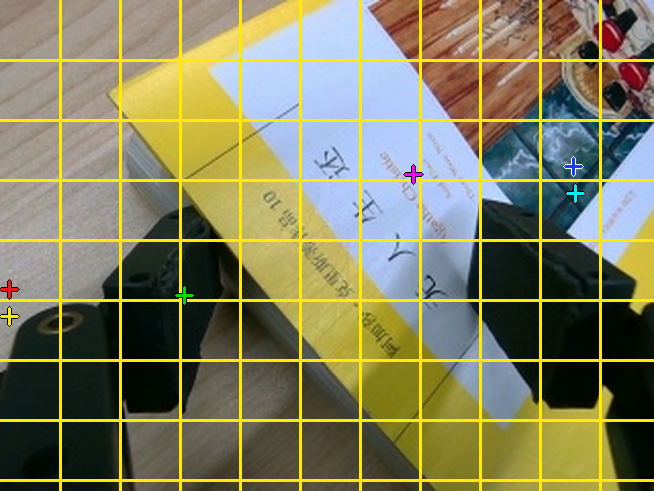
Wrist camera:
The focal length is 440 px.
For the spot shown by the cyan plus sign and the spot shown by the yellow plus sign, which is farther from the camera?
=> the spot shown by the cyan plus sign
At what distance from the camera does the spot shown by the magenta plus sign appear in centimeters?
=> 10.4 cm
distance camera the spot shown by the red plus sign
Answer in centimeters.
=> 10.1 cm
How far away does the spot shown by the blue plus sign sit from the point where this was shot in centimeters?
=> 13.4 cm
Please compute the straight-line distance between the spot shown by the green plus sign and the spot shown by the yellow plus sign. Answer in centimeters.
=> 5.6 cm
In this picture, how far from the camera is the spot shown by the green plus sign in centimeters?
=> 7.4 cm
